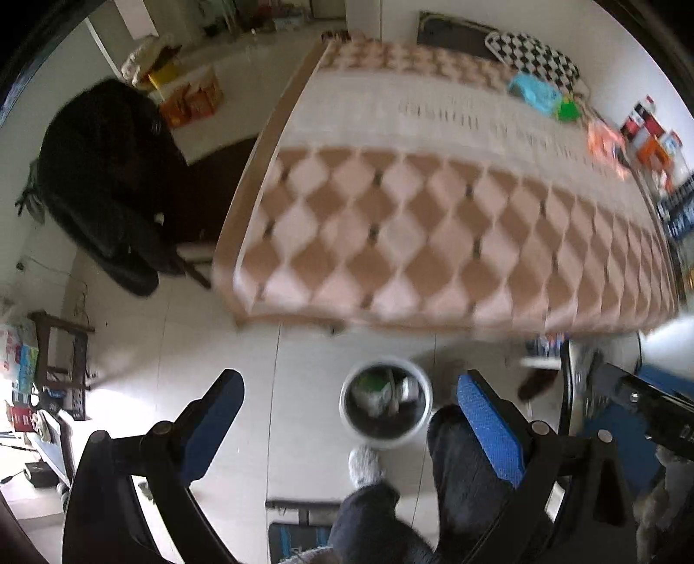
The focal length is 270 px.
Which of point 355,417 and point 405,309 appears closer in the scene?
point 405,309

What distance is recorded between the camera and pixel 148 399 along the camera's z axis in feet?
3.08

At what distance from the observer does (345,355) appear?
0.98 metres

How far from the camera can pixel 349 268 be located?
11.12 inches

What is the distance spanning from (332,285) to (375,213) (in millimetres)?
98

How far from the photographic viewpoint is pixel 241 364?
985 millimetres

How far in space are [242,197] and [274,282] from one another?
0.13 meters

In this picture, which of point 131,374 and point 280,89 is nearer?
point 131,374

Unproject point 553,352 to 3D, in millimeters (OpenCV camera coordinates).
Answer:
(732, 204, 740)

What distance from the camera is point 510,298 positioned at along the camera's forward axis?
279mm

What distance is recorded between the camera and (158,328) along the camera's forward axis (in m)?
1.04

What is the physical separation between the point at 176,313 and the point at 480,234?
1.25 m

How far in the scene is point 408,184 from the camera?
0.31 meters

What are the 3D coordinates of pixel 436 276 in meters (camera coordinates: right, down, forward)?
(0.093, -0.021, 0.276)

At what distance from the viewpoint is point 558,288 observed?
267 mm

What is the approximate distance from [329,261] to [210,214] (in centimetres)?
60.2

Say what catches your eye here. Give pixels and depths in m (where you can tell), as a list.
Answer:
- orange wrapper (605, 143)
- bed (434, 243): 0.286 m
- light blue packet (532, 92)

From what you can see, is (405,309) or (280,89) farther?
(280,89)
